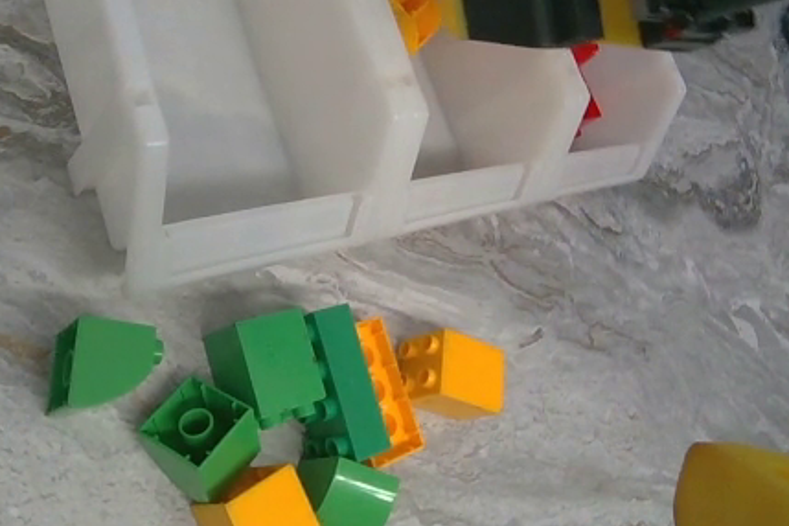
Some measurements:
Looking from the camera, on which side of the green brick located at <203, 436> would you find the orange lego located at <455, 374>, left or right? right
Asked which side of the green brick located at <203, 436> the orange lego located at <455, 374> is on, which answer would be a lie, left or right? left
